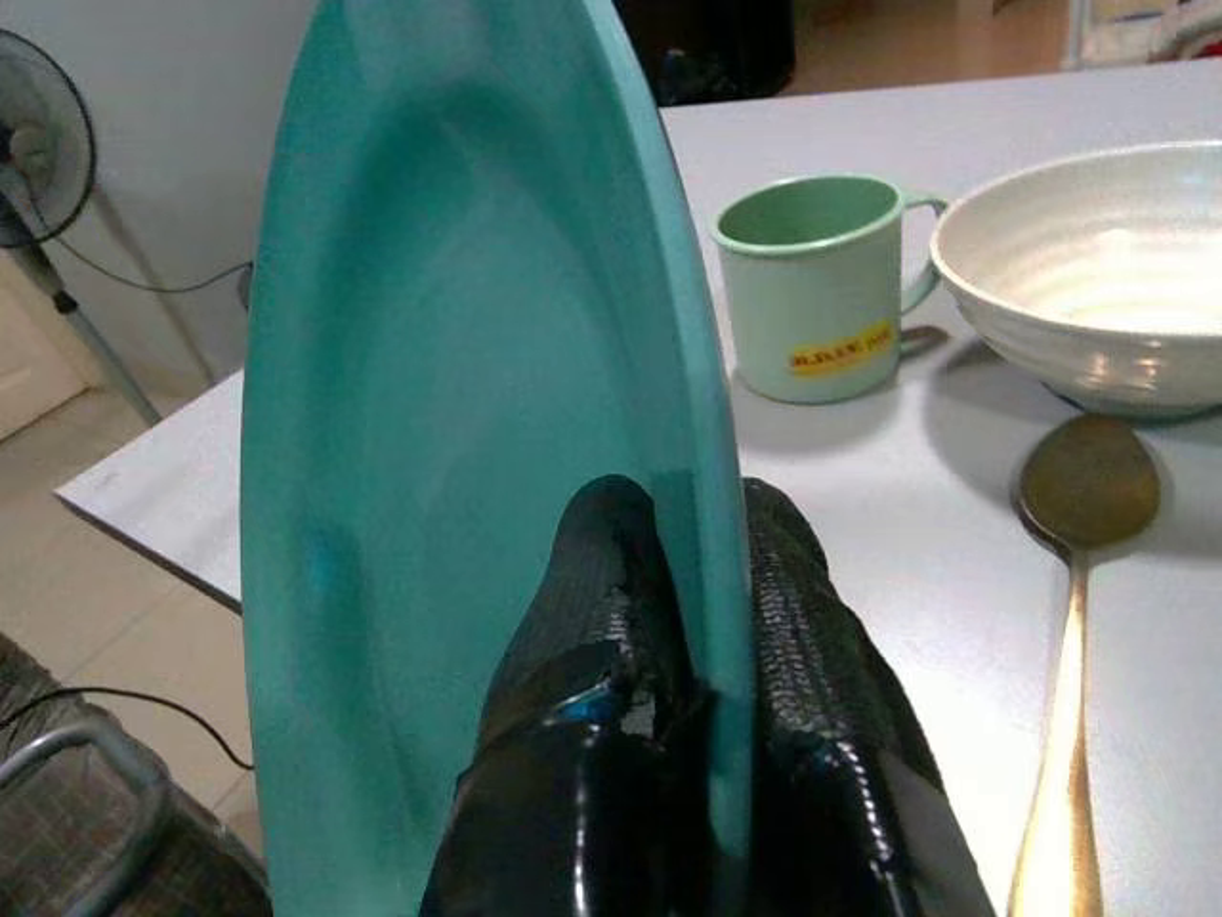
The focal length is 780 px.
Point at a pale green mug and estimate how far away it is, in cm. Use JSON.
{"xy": [821, 281], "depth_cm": 34.2}
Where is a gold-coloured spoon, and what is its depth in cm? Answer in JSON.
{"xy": [1077, 553], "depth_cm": 27.3}
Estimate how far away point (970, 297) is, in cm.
30.9
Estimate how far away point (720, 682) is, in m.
0.063
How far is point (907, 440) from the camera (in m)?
0.342
